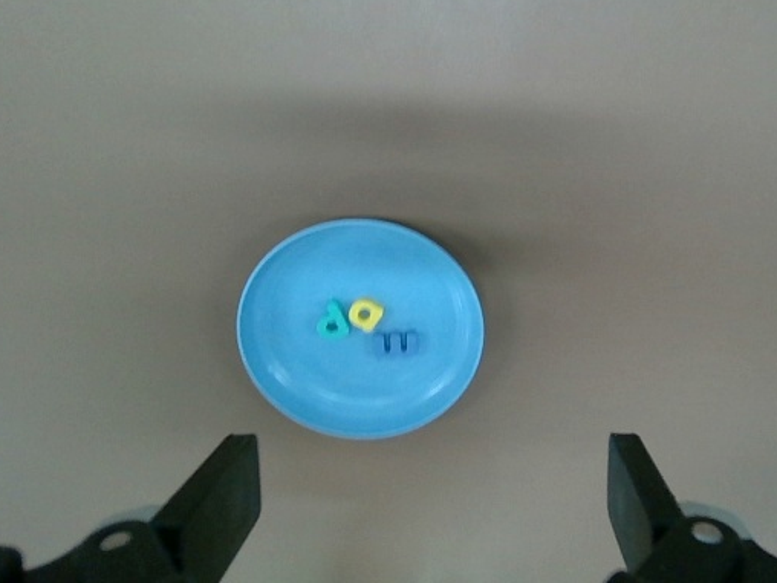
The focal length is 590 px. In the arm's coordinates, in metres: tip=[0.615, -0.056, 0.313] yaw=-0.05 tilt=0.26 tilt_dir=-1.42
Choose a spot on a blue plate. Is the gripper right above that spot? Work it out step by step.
Blue plate: at (343, 380)
Going straight down, the gripper lands at: (436, 163)
Error right in the picture ≈ -0.089 m
Error up in the picture ≈ -0.186 m
Picture right, in the arm's axes = (cos(yaw), sin(yaw)) = (cos(-0.05), sin(-0.05)) = (0.999, -0.050)
Picture up, in the arm's axes = (-sin(yaw), cos(yaw)) = (0.050, 0.999)
Move = error right * picture right + error up * picture up = -0.089 * (0.999, -0.050) + (-0.186) * (0.050, 0.999) = (-0.098, -0.181) m
Goal = tip + move = (0.615, -0.056) + (-0.098, -0.181) = (0.517, -0.237) m
Distance to move = sqrt((-0.098)^2 + (-0.181)^2) = 0.206 m
Lined up (within 0.02 m)? 0.206 >= 0.02, so no
